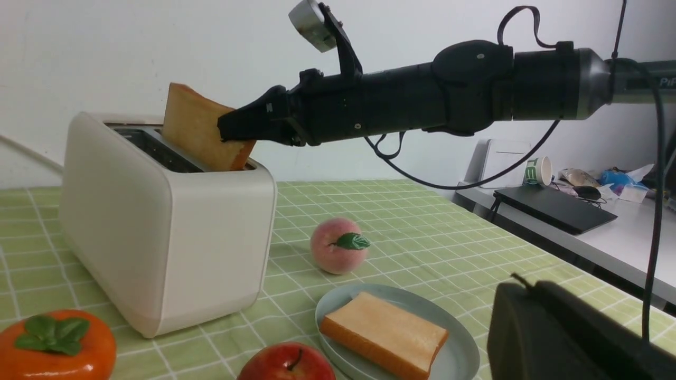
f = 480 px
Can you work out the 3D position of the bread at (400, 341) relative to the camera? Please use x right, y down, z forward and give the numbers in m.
[0.061, 0.149, 0.490]
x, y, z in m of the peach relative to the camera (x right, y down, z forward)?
[-0.002, 0.063, 0.625]
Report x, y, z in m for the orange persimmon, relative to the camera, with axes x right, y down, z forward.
[-0.202, 0.106, 0.341]
